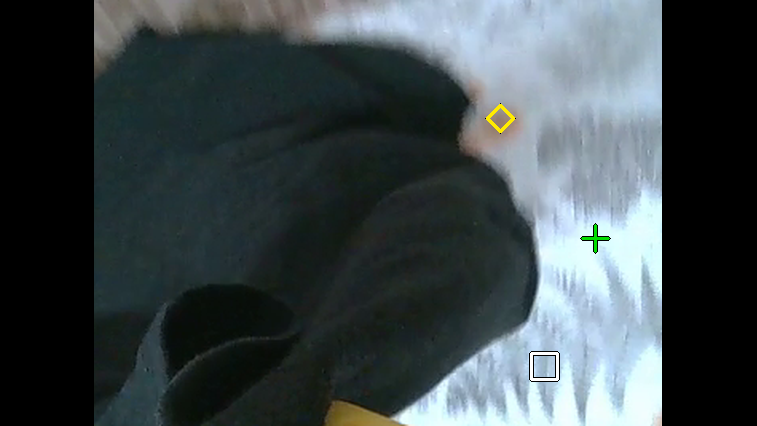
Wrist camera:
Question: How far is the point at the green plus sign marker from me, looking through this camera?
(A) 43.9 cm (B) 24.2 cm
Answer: A

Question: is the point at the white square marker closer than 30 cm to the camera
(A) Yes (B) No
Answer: B

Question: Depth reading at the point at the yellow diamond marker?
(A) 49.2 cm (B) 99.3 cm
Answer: A

